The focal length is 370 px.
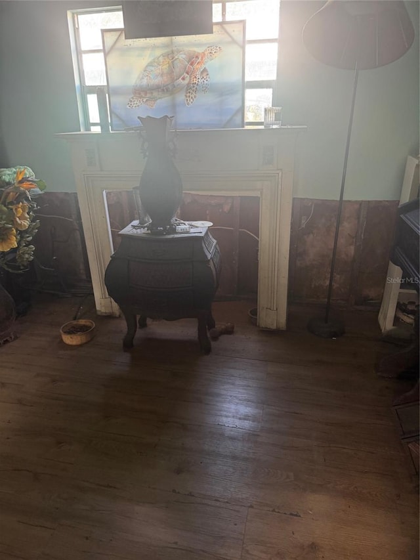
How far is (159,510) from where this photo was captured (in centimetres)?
142

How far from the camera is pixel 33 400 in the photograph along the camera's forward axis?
1997 mm

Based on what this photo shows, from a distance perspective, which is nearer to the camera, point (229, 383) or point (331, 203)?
point (229, 383)

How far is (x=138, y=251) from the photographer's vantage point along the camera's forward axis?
7.10 feet

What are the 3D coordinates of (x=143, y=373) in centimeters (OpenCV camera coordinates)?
(-39, 55, 218)

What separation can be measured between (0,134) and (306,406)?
2880 mm

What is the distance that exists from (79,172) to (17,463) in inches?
67.4

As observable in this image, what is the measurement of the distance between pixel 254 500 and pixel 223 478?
0.16m

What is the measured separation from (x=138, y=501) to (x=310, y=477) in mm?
701

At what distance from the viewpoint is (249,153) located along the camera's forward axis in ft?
7.34

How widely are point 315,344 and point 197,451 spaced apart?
3.62 feet

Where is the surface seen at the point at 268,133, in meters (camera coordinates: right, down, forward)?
(0.34, -0.84, 2.15)

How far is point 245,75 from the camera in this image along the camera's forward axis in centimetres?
238

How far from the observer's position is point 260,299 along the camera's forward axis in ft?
8.41

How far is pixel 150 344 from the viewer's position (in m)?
2.46

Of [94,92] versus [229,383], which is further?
[94,92]

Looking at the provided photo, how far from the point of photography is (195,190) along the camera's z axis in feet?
7.89

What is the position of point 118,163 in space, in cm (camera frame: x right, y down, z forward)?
(-59, -75, 240)

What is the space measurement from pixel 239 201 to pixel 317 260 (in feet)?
2.34

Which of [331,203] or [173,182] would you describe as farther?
[331,203]

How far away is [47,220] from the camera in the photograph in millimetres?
3035
